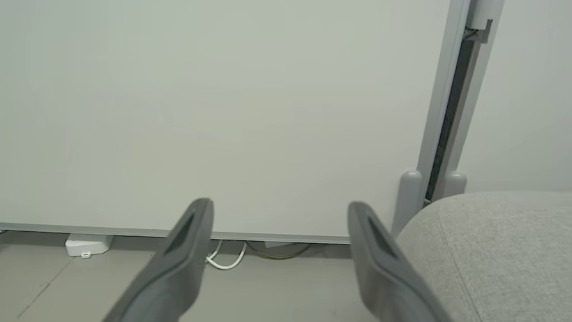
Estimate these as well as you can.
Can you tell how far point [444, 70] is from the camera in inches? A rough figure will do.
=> around 23 inches
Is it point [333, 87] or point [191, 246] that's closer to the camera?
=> point [191, 246]
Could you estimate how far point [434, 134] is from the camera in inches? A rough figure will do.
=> around 24 inches
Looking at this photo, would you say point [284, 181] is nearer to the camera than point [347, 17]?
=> no
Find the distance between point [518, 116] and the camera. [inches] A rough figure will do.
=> around 23 inches
